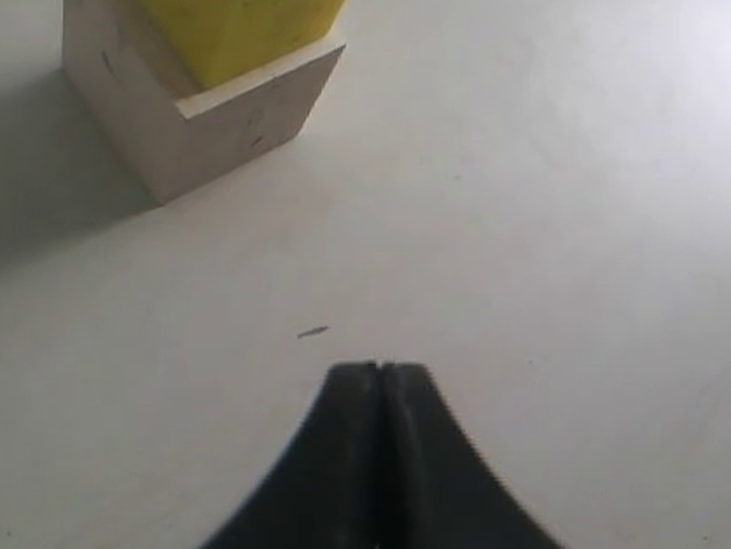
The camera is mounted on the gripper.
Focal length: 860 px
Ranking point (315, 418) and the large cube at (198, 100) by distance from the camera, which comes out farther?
the large cube at (198, 100)
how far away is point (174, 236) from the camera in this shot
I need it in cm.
37.5 centimetres
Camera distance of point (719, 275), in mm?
466 millimetres
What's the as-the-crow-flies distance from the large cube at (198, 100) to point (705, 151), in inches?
12.6 inches
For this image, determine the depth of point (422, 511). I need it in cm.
8.2 centimetres
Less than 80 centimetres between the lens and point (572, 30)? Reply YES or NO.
YES
